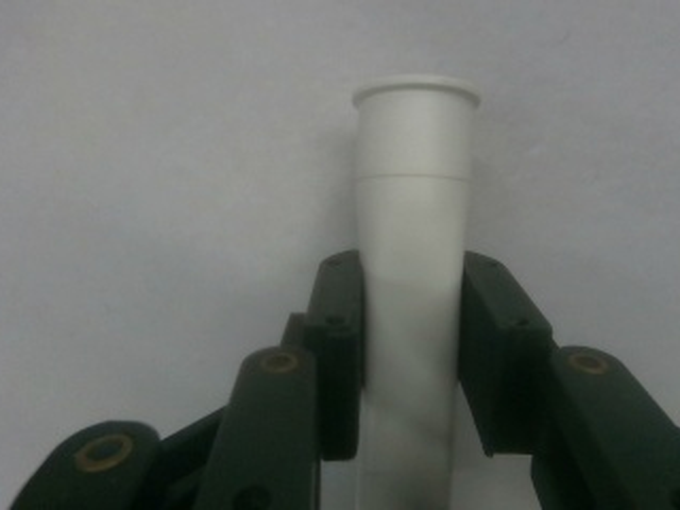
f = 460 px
| spatial distance the white table at [77, 158] to the spot at [213, 406] | 2.9 in |
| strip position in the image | not in frame |
| d(the spot at [468, 438], the spot at [604, 149]) | 3.3 in |
| white tube (x, y) | [415, 253] |
| depth at the spot at [572, 43] | 4.6 in |
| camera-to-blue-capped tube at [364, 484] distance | no blue-capped tube in this image |
